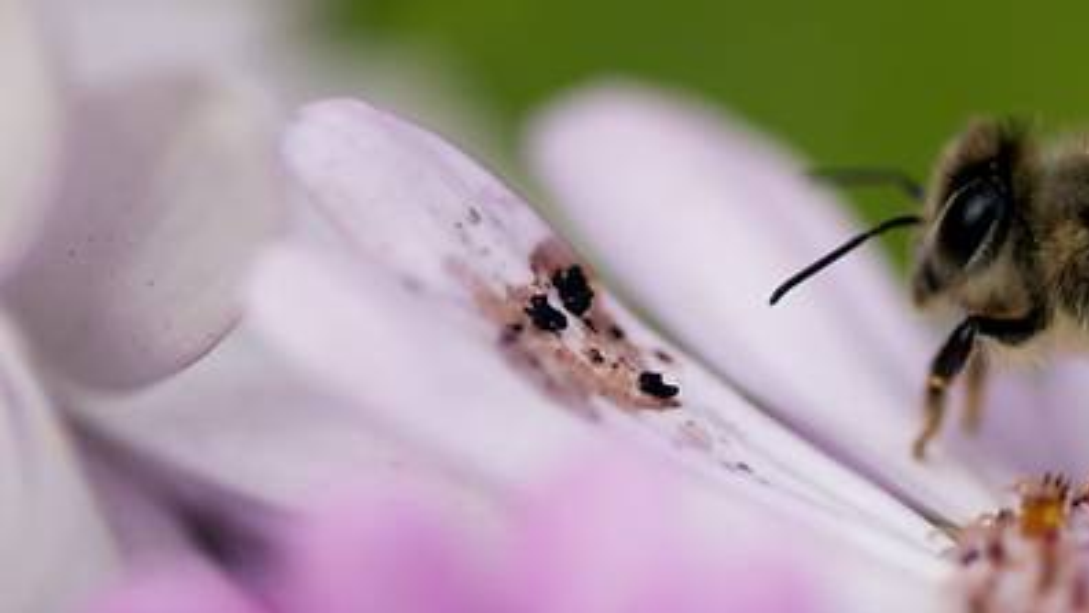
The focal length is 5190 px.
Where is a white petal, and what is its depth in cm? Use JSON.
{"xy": [540, 432], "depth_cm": 9.0}
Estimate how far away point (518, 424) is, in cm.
9.0
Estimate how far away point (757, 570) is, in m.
0.079
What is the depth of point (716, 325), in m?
0.114
